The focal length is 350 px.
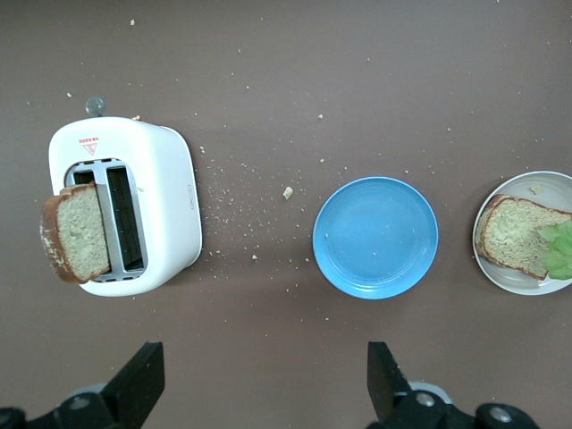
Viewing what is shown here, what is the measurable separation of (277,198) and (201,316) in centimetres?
24.5

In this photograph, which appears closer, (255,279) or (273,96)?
(273,96)

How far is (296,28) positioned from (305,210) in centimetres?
28.4

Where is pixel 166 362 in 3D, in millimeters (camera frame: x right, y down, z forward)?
(-218, 257, 614)

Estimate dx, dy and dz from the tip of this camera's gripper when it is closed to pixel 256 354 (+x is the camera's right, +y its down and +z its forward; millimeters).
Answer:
(-46, 176, 441)

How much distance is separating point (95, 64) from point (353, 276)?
54.0 centimetres

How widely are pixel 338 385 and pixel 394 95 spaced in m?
0.499

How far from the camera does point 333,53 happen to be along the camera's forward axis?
53.5 cm

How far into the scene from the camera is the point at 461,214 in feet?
1.839

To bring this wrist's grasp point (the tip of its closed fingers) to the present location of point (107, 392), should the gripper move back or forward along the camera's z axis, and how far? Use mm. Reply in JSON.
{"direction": "back", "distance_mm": 50}

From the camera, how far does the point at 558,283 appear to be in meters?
0.553

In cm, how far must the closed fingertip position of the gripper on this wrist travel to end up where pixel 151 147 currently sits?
33.3

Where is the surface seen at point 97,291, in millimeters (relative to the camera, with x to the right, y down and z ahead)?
(-239, 92, 429)

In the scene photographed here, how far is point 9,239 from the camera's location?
59.6cm

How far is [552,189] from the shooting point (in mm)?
543

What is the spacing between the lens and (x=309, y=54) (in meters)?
0.536

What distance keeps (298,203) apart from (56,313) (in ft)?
1.545

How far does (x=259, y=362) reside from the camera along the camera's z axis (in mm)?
607

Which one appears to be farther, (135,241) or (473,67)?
(473,67)

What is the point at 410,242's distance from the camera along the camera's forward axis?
1.839 ft

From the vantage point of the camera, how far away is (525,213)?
1.729 feet

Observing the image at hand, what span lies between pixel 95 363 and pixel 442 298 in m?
0.623

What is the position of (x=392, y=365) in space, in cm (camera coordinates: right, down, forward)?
(3.8, 5.4, 12.6)

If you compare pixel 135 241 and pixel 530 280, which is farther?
pixel 530 280

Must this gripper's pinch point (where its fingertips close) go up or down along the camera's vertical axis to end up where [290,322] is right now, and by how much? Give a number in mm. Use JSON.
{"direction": "down", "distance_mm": 116}
